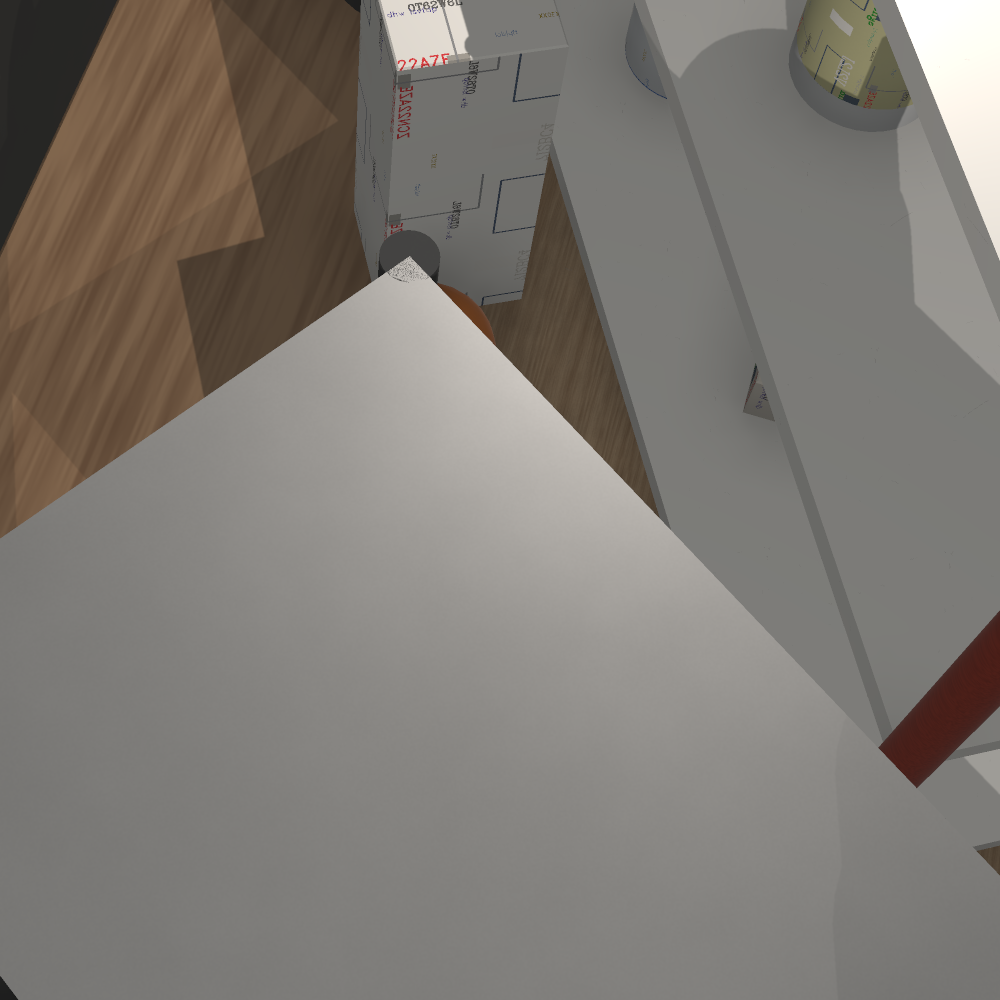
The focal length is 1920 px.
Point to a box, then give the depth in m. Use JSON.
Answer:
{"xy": [457, 132], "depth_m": 0.816}

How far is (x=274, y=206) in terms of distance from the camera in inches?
38.30

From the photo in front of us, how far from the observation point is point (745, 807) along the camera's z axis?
0.467 metres

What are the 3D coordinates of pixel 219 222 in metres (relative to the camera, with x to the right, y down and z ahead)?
(-0.141, -0.139, 0.966)

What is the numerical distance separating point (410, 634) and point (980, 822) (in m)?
0.458

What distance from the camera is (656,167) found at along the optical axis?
0.986 metres

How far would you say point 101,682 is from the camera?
466mm

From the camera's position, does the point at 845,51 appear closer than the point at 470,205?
Yes

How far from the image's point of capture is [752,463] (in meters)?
0.920

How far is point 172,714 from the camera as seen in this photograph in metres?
0.464

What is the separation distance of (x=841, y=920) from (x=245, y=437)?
191 mm

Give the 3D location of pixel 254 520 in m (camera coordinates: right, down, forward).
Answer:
(-0.062, 0.005, 0.487)

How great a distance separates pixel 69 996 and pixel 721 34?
49.9 cm

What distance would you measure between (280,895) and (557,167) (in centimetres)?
60.6

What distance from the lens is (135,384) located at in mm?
924

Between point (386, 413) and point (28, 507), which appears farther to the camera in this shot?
point (28, 507)

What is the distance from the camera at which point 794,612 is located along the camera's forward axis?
89.0 cm

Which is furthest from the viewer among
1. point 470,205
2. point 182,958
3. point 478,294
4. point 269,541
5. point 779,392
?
point 478,294
